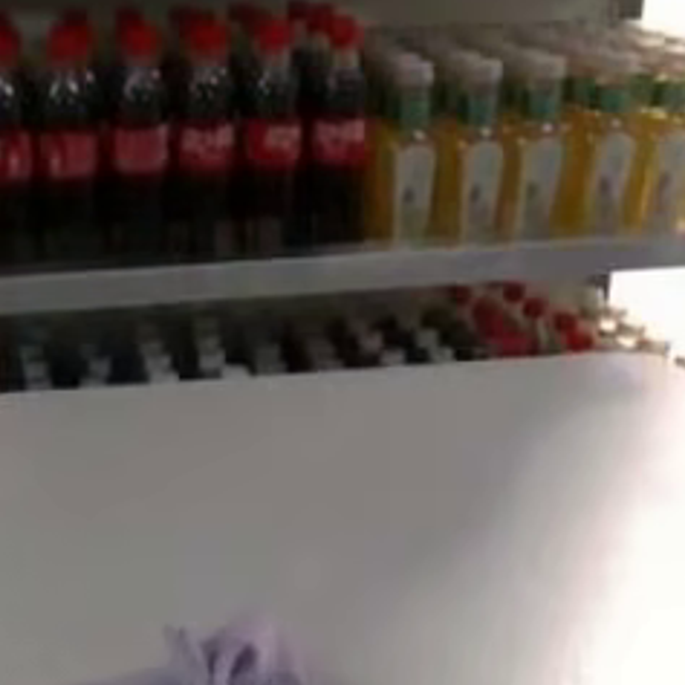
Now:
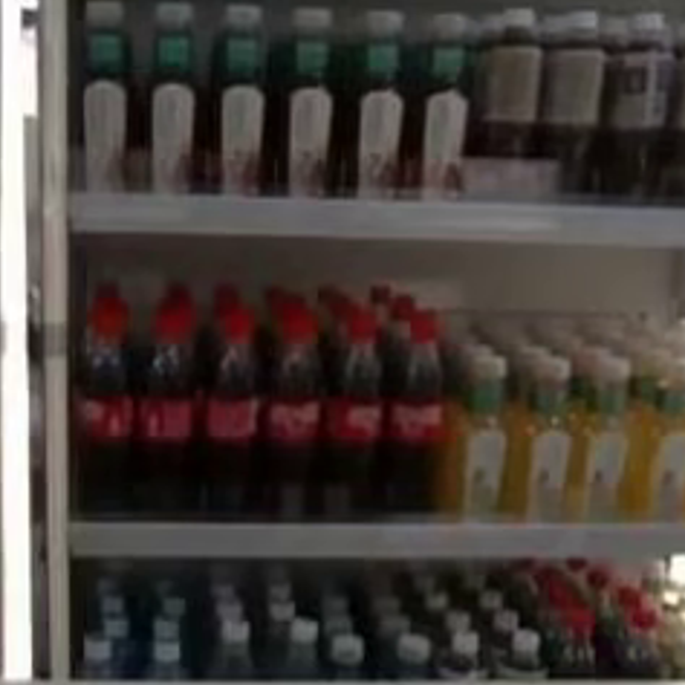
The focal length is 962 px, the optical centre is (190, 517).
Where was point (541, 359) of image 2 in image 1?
[471, 63]
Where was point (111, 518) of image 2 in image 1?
[22, 272]
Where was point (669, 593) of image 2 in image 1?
[606, 320]
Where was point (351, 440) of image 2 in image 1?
[270, 165]
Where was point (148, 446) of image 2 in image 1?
[52, 187]
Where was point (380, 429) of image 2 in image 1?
[300, 150]
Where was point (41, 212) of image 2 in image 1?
out of view
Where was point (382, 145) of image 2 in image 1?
out of view
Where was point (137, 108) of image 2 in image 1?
out of view
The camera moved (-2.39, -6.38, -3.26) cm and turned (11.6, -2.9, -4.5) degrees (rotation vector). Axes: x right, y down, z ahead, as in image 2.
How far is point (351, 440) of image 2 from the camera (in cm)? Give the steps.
In image 1: (270, 165)
Lens distortion: small
With the camera's turn undone = (270, 165) rotated by (-11.6, 2.9, 4.5) degrees = (333, 380)
Disparity in y = 380 - 440 = -60 px
Pixels from centre = 380 - 517 = -137 px
Depth = (focal length * move down - pixels from centre * move ahead) / disparity = (962 * (-6.38) - (-137) * (-3.26)) / (-60) = (-6137.56 - 446.62) / (-60) = -6584.18 / (-60) = 109.7 cm
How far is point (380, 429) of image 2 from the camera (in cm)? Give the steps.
In image 1: (300, 150)
Lens distortion: small
With the camera's turn undone = (300, 150) rotated by (-11.6, 2.9, 4.5) degrees = (362, 369)
Disparity in y = 369 - 429 = -60 px
Pixels from centre = 369 - 517 = -148 px
Depth = (focal length * move down - pixels from centre * move ahead) / disparity = (962 * (-6.38) - (-148) * (-3.26)) / (-60) = (-6137.56 - 482.48) / (-60) = -6620.04 / (-60) = 110.3 cm
